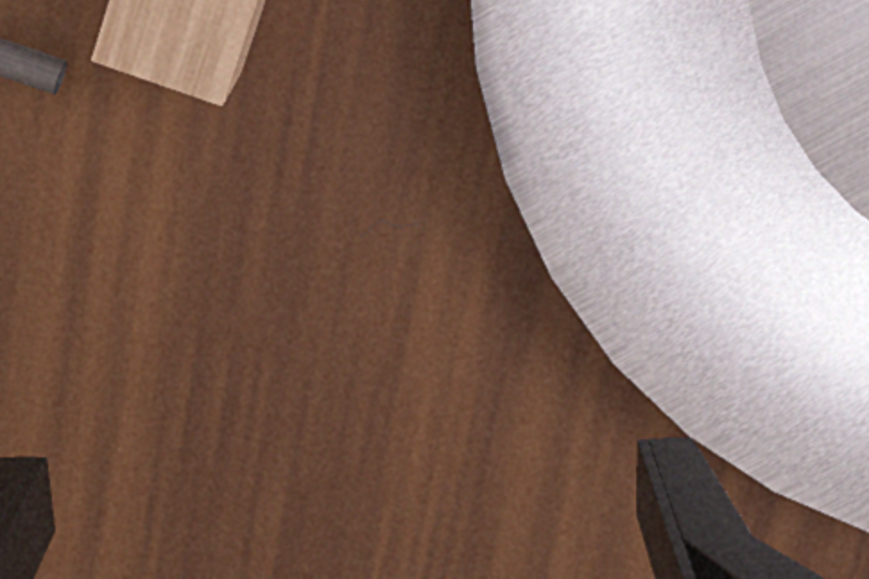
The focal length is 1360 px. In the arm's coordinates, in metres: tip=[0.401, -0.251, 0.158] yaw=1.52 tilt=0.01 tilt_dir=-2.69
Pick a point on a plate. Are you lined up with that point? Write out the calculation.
Plate: at (859, 101)
Going straight down, the gripper lands at: (368, 240)
Offset right in the image ≈ 0.081 m
Offset up in the image ≈ 0.023 m
Image right, in the arm's axes = (cos(yaw), sin(yaw)) = (cos(1.52), sin(1.52)) = (0.051, 0.999)
Image up, in the arm's axes = (-sin(yaw), cos(yaw)) = (-0.999, 0.051)
Move = offset right · image right + offset up · image up = 0.081 · (0.051, 0.999) + 0.023 · (-0.999, 0.051) = (-0.019, 0.082) m
Goal = tip + move = (0.401, -0.251) + (-0.019, 0.082) = (0.382, -0.169) m
Length of the move = √((-0.019)² + 0.082²) = 0.084 m
Lined up (within 0.02 m)? 0.084 ≥ 0.02, so no
